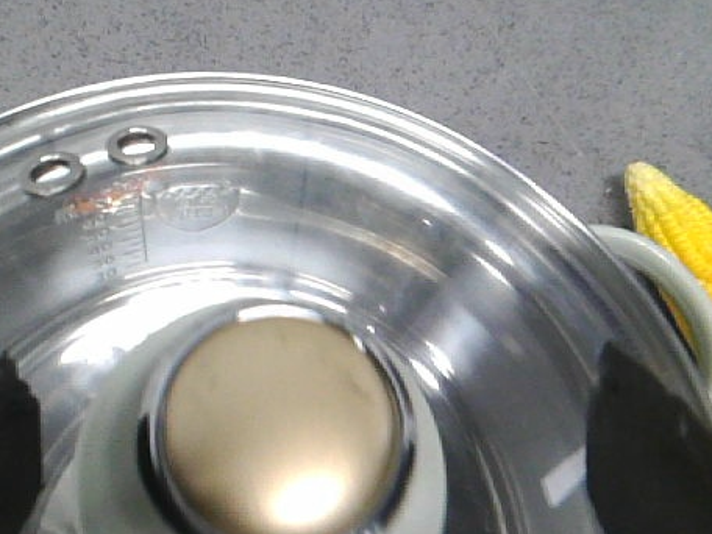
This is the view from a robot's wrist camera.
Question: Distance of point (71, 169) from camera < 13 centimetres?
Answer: Nope

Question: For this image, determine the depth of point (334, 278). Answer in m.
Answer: 0.275 metres

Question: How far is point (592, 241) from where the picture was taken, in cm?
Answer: 22.9 centimetres

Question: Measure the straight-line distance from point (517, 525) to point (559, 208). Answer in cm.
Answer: 9.8 centimetres

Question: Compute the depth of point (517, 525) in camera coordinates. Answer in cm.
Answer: 23.9 centimetres

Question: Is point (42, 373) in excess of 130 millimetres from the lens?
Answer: Yep

